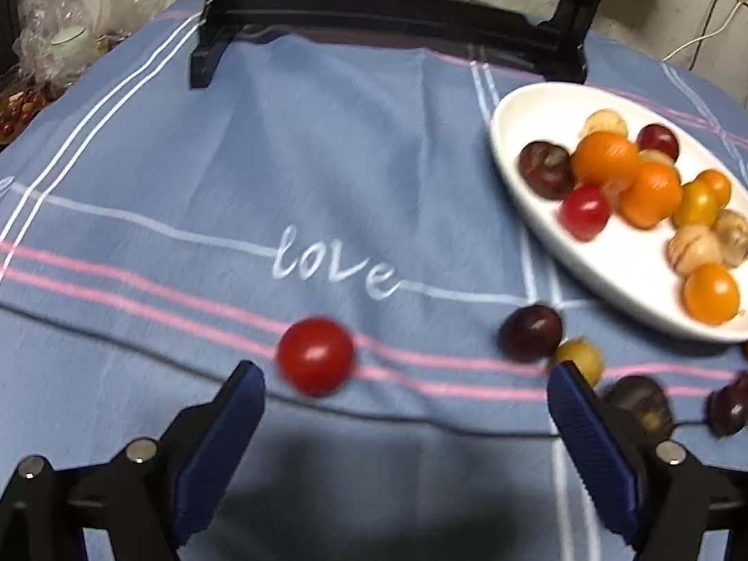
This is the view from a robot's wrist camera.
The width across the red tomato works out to 30 mm.
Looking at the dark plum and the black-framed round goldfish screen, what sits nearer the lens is the dark plum.
